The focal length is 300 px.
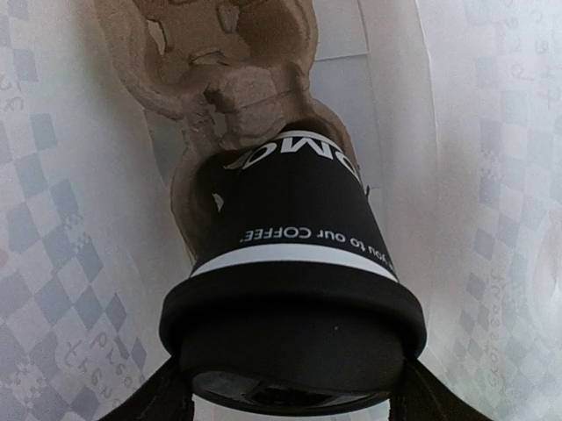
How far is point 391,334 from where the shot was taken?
0.075 metres

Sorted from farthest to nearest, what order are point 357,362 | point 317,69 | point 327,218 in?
point 317,69 → point 327,218 → point 357,362

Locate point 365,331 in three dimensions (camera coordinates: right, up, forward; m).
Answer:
(0.021, -0.032, 0.071)

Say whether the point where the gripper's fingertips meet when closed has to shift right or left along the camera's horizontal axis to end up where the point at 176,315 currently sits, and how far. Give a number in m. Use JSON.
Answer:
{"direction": "left", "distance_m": 0.034}

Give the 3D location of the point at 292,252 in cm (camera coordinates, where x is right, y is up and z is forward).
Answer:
(0.2, -1.2, 8.2)

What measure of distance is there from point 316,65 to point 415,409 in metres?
0.186

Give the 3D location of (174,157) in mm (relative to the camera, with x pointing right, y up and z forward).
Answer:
(-74, 34, 187)

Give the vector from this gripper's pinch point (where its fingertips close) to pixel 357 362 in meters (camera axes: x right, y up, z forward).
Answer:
(0.016, 0.017, -0.027)

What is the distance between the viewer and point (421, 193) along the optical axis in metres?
0.219

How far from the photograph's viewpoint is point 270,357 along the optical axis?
0.065 m

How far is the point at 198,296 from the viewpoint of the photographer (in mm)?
78

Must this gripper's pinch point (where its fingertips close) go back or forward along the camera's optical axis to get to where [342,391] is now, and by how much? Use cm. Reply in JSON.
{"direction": "back", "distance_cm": 3.3}

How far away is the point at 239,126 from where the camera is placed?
132mm

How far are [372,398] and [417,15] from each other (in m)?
0.224

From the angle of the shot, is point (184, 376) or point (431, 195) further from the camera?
point (431, 195)

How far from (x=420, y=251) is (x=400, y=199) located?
55mm

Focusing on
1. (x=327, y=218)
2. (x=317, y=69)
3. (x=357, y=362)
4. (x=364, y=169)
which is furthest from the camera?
(x=364, y=169)

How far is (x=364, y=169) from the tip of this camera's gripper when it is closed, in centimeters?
15.1

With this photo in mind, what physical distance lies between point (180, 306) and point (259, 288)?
25mm

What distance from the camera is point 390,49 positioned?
175mm

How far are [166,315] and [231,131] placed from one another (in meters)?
0.086

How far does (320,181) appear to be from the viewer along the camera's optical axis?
4.21 inches

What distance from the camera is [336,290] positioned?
0.072 m

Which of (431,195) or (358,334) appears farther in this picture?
(431,195)

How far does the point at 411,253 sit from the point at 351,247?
0.181 m

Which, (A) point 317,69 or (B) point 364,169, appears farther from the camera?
(B) point 364,169

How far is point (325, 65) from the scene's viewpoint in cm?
17.6
